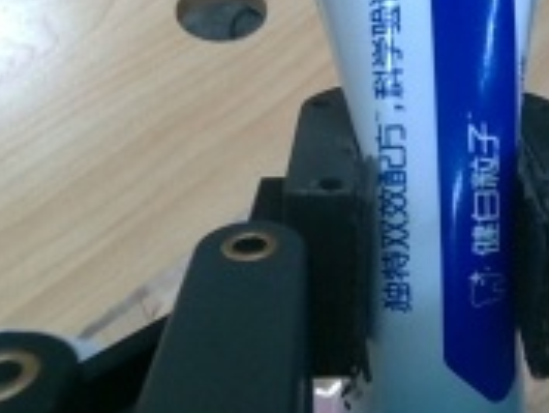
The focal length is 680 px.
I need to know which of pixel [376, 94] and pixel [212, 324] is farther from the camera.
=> pixel [376, 94]
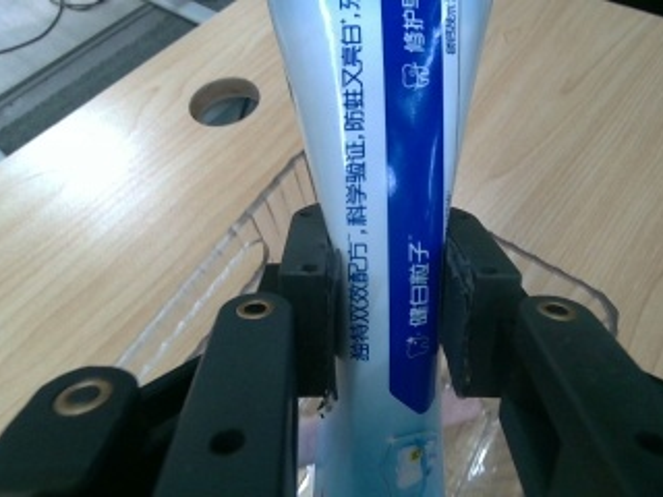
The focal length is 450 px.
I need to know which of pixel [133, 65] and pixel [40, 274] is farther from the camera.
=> pixel [133, 65]
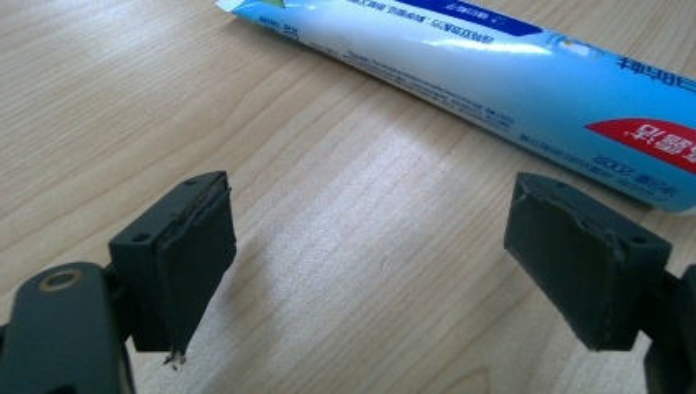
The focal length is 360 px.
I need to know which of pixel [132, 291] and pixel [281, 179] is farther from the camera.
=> pixel [281, 179]
